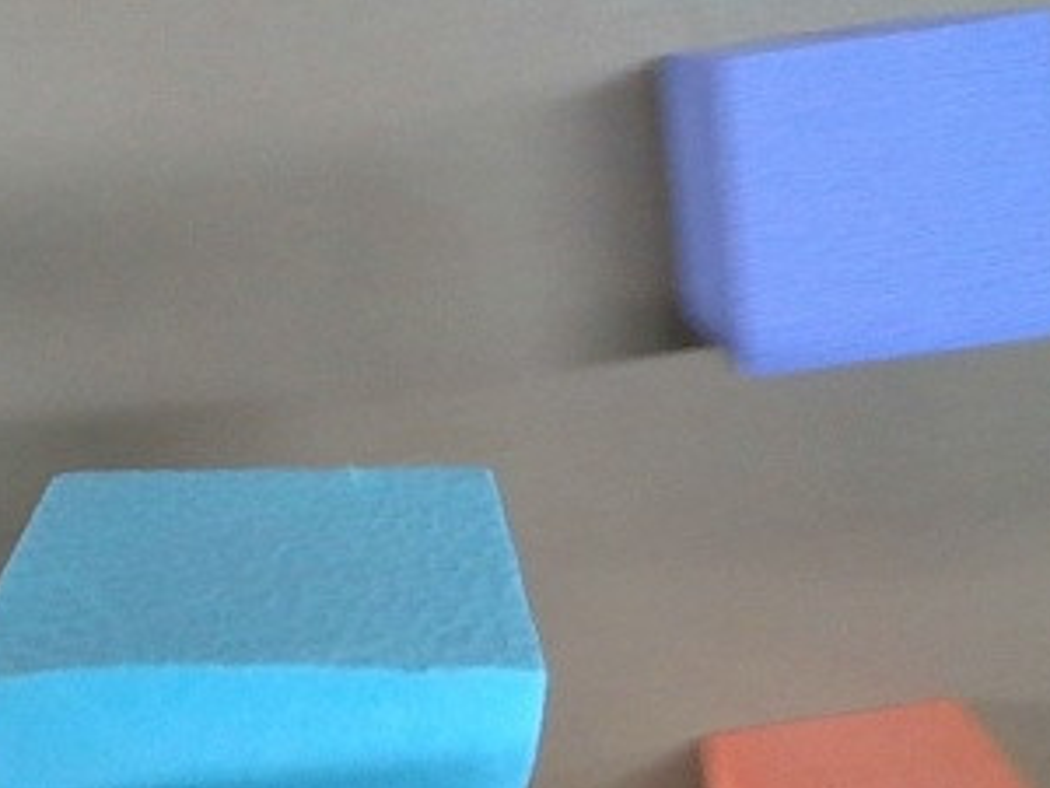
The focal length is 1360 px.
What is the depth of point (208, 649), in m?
0.129
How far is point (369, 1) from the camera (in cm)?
30.0
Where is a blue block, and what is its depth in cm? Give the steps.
Pixel: (873, 183)
Edge pixels: (857, 36), (896, 356)
Size in the image = √((896 − 857)² + (356 − 36)²) = 322 px
Physical size ≈ 6.0 cm
Distance = focal length × physical size ÷ size in the image = 1360 × 6.0 ÷ 322 = 25.3 cm
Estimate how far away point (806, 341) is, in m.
0.256
